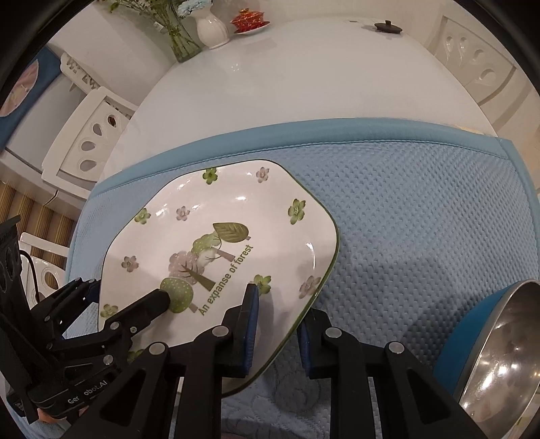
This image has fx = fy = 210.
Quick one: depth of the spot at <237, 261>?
5.9 inches.
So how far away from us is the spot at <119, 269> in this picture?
6.3 inches.
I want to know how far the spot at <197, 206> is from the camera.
7.0 inches.
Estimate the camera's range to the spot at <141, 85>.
18.6 inches.
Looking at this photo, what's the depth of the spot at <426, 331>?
4.0 inches.
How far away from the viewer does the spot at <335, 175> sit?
5.9 inches.
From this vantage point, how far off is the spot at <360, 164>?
5.8 inches.
